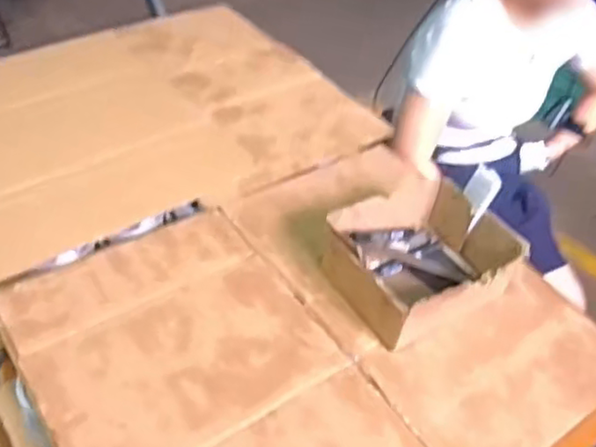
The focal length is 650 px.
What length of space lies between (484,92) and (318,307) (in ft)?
2.239

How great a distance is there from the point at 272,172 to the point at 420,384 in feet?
1.268

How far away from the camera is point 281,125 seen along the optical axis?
1.037 m

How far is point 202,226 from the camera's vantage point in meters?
0.891

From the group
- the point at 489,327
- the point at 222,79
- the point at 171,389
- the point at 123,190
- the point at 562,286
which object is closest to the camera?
the point at 171,389

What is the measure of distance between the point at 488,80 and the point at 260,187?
0.559m

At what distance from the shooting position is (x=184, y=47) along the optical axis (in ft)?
3.893

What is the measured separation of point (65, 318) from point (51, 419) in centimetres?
13.0

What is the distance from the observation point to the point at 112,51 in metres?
1.168

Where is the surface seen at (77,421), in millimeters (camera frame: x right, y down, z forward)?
(-223, 200, 658)

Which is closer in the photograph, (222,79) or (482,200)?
(482,200)

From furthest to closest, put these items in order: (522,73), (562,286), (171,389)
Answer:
1. (562,286)
2. (522,73)
3. (171,389)

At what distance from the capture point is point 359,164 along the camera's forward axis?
105.9 centimetres

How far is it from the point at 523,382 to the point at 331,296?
24.9cm

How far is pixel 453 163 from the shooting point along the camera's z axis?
1330mm

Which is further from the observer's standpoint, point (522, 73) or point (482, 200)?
point (522, 73)

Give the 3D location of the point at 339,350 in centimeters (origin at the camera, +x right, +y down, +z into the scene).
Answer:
(4.9, 14.9, 76.4)

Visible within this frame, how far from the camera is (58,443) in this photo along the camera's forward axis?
647 millimetres

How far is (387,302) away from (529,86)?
0.772 m

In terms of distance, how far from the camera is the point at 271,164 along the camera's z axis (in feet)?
3.221

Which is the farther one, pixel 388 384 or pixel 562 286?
pixel 562 286

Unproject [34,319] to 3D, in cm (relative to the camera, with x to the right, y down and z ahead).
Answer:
(-30.1, 11.0, 74.3)

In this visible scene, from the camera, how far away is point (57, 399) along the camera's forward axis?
2.194 feet
